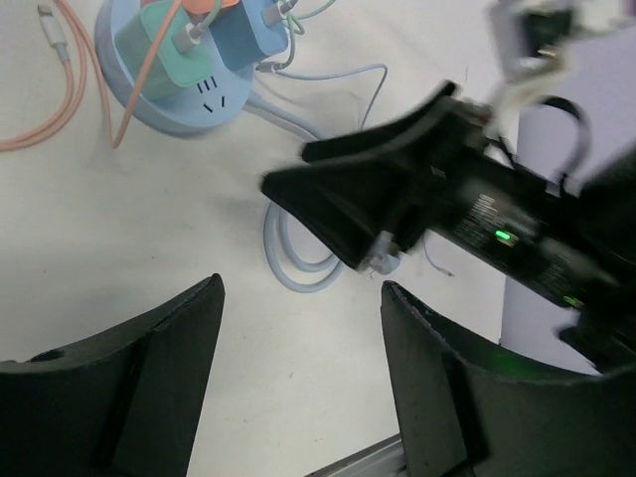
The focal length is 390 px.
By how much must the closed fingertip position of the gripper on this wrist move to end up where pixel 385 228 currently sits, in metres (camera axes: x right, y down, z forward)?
(0.043, -0.025, 0.062)

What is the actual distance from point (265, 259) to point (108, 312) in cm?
13.3

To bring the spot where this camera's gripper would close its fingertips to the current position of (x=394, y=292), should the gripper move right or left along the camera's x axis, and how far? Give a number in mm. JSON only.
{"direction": "right", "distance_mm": 32}

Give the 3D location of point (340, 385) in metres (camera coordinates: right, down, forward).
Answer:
(0.026, 0.159, 0.427)

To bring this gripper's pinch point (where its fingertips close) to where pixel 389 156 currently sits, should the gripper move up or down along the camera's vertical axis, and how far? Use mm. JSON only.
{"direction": "up", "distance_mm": 59}

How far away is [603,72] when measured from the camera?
0.741 metres

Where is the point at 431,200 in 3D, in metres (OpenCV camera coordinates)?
(0.060, -0.021, 0.204)

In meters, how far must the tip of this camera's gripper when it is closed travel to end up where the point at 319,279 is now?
0.247

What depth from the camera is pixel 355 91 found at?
41.5 centimetres

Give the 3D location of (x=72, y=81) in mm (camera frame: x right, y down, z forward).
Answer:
(-148, -96, 233)

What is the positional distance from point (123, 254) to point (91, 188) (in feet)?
0.155

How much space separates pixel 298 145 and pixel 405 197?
189 mm

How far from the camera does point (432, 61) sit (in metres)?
0.523

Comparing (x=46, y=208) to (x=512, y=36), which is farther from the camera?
(x=46, y=208)

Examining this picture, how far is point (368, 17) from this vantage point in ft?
1.390

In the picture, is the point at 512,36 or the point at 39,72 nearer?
the point at 512,36

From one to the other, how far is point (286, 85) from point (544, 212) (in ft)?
0.786

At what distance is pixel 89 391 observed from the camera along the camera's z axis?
0.064 meters

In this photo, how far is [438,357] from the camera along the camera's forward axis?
80 millimetres

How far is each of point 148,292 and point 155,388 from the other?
0.661ft

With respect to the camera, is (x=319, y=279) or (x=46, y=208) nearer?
(x=46, y=208)

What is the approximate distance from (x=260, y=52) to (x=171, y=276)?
168 millimetres

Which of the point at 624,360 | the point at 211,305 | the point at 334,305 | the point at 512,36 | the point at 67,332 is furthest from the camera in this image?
the point at 334,305

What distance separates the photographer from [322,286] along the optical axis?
1.303ft

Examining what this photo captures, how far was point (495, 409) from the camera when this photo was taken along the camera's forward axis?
55mm

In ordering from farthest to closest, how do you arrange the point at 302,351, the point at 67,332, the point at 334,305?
1. the point at 334,305
2. the point at 302,351
3. the point at 67,332

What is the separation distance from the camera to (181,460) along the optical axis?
107 millimetres
